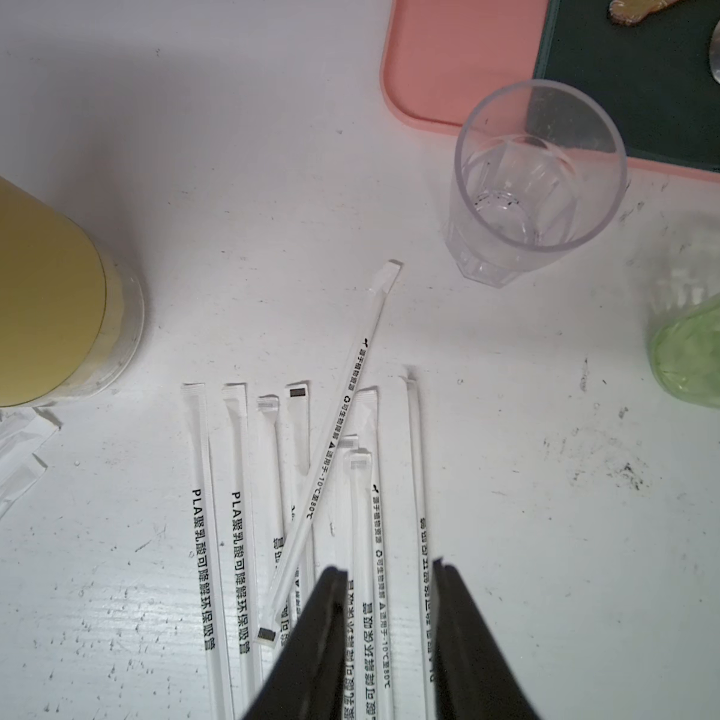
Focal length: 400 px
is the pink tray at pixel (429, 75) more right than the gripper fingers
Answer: yes
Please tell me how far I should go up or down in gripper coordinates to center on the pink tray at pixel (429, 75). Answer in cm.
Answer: The gripper's vertical error to the pink tray at pixel (429, 75), expressed in its own frame, is 13 cm up.
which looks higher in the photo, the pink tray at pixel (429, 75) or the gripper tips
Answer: The pink tray at pixel (429, 75) is higher in the photo.
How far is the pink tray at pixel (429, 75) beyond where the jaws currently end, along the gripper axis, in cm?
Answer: Measured along the approach axis, the fingertips are short of the pink tray at pixel (429, 75) by 29 cm.
